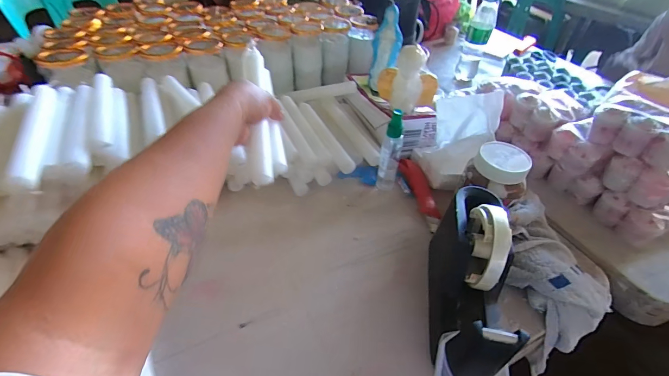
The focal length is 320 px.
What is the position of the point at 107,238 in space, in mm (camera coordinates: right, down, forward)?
(-127, 29, 178)

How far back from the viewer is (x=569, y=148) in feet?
1.619

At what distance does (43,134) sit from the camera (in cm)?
35.4

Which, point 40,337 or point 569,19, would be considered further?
point 569,19

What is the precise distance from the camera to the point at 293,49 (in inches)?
26.57

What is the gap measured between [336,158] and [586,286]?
1.146 feet

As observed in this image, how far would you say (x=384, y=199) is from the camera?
497mm

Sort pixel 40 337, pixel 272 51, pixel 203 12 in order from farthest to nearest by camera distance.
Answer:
1. pixel 203 12
2. pixel 272 51
3. pixel 40 337

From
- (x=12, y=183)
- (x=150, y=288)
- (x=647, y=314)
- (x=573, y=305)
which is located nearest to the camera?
(x=150, y=288)

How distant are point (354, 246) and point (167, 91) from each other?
15.50 inches

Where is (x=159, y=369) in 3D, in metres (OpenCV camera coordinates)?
(-0.170, 0.176, 0.308)

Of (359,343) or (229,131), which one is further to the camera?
(359,343)

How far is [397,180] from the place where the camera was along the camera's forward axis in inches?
20.22

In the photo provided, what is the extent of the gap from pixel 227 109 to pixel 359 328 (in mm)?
272

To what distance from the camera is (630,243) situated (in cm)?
45.0

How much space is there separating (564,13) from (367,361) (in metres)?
2.402

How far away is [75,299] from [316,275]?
10.49 inches

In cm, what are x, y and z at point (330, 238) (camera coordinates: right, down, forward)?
(-0.6, 7.0, 43.8)

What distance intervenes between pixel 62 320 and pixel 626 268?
1.941 ft

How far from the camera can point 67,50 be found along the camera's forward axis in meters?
0.546

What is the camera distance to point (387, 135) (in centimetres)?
45.5

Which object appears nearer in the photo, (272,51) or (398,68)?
(398,68)

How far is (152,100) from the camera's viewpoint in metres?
0.487
